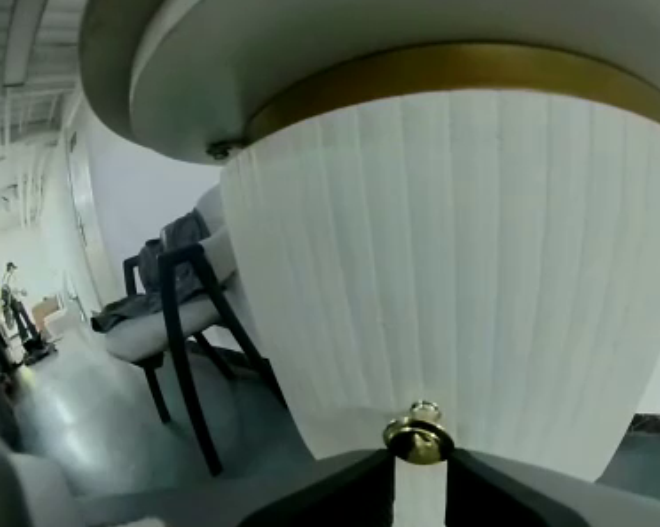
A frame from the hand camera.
Q: How far into the scene is the spot at (x=542, y=190), counting from the camera, in millimeters?
A: 63 mm
Q: Need depth of the spot at (x=456, y=187) from the camera. I need it in millimeters.
A: 76 mm
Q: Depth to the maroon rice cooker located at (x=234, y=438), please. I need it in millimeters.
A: not in the image
Q: Could you estimate how far the small gold knob located at (x=416, y=439) is from the camera, in millimeters?
A: 84 mm
